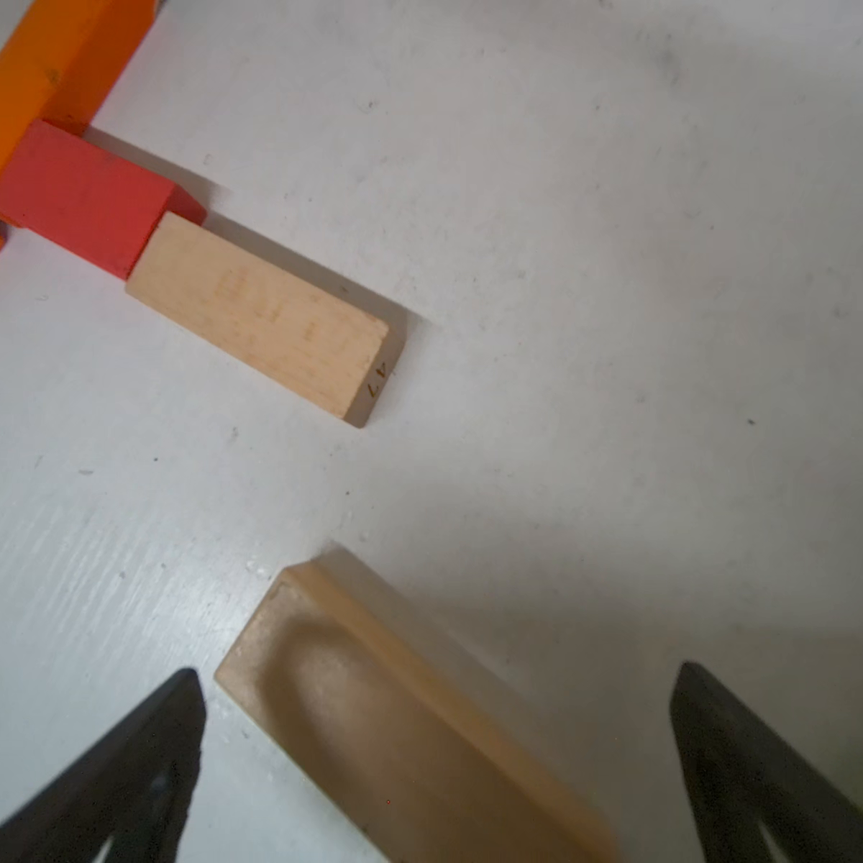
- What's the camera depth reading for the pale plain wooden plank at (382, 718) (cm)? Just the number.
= 10.5
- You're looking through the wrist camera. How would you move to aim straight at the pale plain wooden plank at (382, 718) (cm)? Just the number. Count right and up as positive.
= -0.9, -1.2
